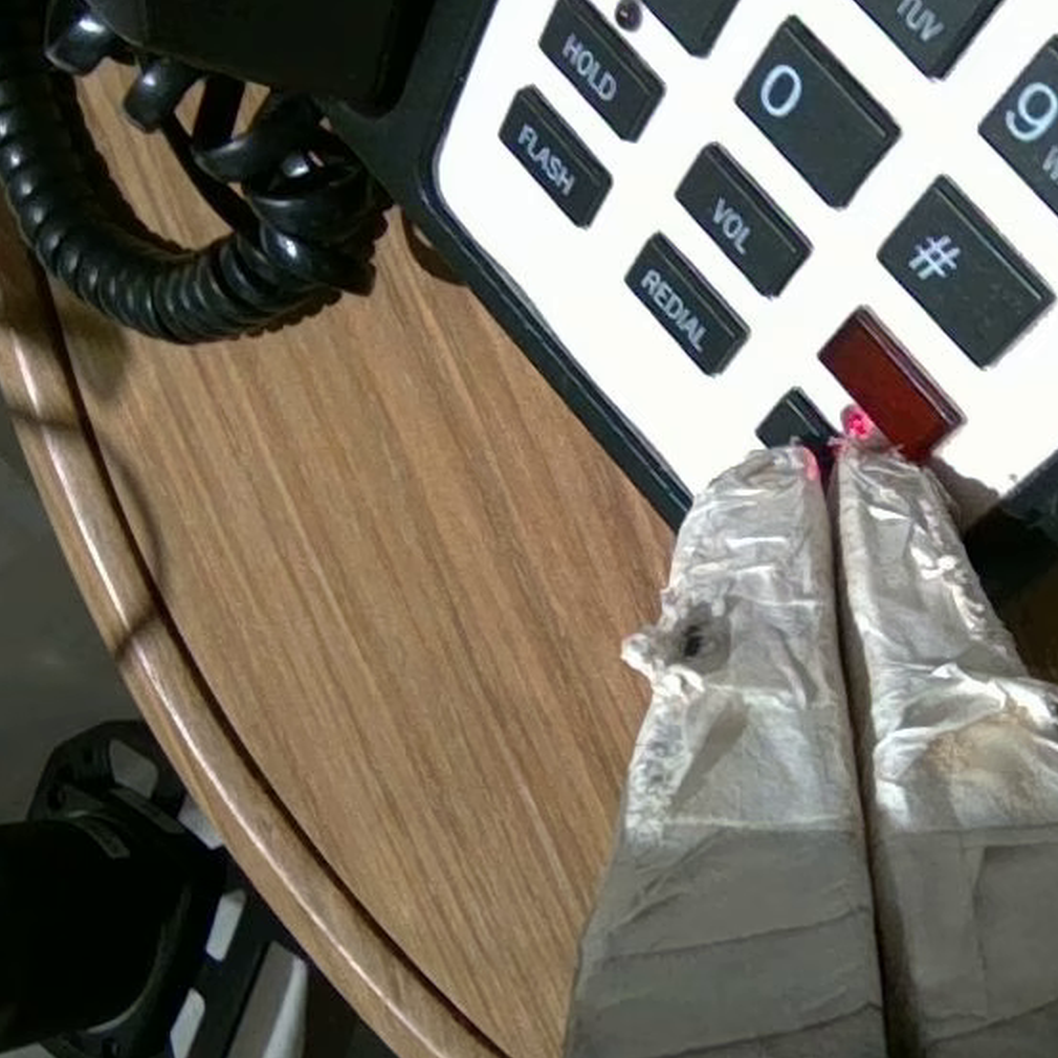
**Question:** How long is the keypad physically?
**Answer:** ~0.015 meters

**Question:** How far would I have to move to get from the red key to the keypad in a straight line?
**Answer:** ~0.025 meters

